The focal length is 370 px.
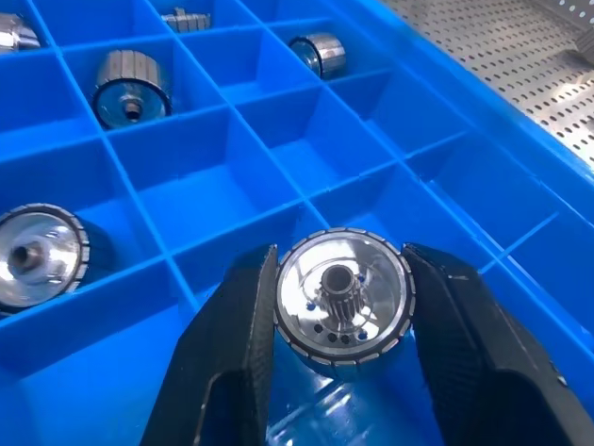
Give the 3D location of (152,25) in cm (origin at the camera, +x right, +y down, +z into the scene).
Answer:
(-7.7, -10.6, 19.5)

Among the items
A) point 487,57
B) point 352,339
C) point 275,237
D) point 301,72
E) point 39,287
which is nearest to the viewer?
point 352,339

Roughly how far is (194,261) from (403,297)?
7.0 centimetres

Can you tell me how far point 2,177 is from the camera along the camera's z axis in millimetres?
126

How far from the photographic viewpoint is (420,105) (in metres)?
0.199

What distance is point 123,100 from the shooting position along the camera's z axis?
0.548ft

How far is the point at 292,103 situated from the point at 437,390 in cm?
14.7

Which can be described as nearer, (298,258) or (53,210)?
(298,258)

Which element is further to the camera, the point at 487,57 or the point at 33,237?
the point at 487,57

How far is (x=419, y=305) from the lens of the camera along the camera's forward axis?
0.093 meters

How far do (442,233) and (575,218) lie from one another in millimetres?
60

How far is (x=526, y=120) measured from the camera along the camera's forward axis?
170mm

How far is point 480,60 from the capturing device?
347 millimetres

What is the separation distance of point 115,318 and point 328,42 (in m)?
0.183

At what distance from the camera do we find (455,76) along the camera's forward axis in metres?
0.182

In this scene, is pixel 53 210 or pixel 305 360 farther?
pixel 53 210

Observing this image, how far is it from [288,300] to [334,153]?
114 millimetres

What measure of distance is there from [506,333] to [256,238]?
9.2 centimetres

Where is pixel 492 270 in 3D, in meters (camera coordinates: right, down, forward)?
(0.077, 0.019, 0.142)

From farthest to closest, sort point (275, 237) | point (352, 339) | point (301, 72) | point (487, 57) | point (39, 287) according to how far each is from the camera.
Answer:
point (487, 57) > point (301, 72) > point (275, 237) > point (39, 287) > point (352, 339)

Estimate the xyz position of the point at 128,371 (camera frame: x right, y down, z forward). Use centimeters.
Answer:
(-5.8, 5.1, 12.6)

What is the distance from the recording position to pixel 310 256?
10.3 centimetres

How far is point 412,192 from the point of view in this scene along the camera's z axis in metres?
0.163
